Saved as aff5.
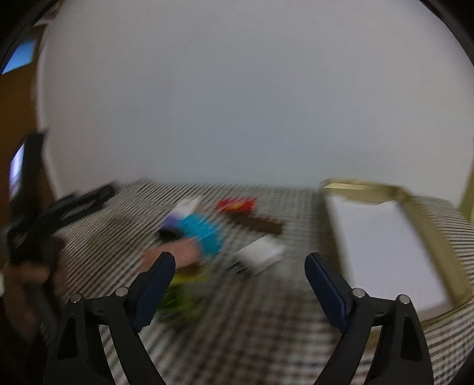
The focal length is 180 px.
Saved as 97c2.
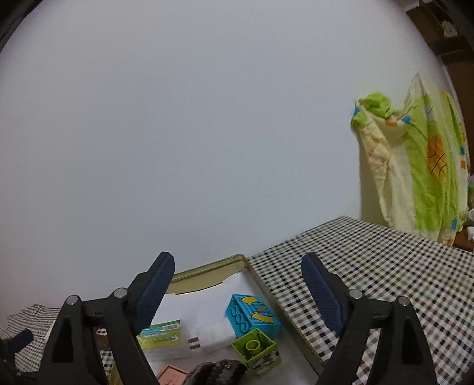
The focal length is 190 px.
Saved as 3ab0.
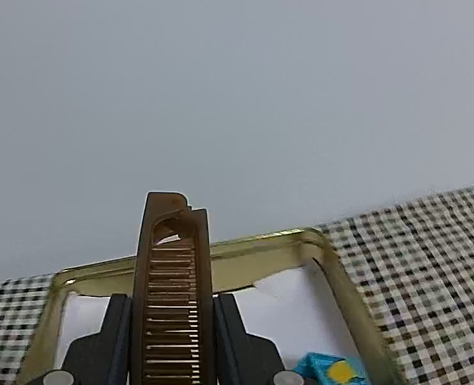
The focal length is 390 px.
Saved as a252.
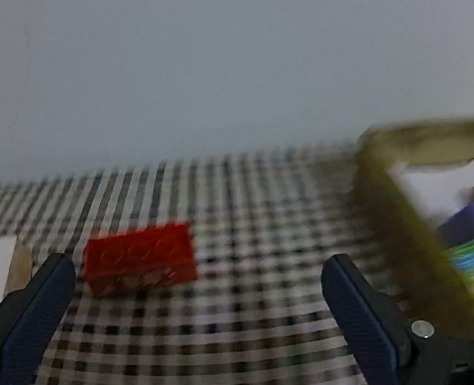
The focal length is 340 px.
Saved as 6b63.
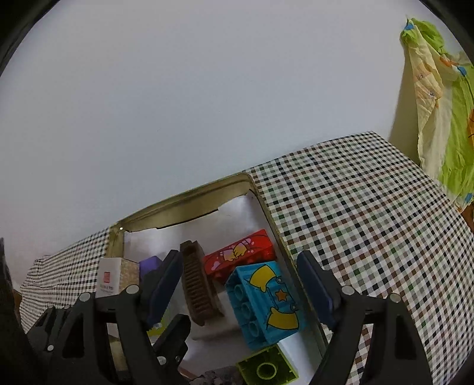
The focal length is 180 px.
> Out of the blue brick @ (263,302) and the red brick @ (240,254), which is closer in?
blue brick
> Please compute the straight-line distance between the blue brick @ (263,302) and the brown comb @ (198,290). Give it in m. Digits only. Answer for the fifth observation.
0.059
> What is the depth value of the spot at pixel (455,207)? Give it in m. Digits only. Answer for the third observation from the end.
0.366
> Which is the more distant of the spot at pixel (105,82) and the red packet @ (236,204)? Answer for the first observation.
spot at pixel (105,82)
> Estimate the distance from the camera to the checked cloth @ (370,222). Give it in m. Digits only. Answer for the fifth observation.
0.174
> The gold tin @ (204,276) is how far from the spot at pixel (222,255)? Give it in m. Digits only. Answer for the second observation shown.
0.088
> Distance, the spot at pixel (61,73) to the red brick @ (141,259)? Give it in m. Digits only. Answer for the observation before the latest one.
0.156
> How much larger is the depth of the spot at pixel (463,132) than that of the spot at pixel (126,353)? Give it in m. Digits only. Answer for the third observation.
0.259
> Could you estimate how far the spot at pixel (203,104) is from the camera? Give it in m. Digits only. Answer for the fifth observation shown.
0.208
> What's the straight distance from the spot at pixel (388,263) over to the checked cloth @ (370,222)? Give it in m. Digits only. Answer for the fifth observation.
0.055
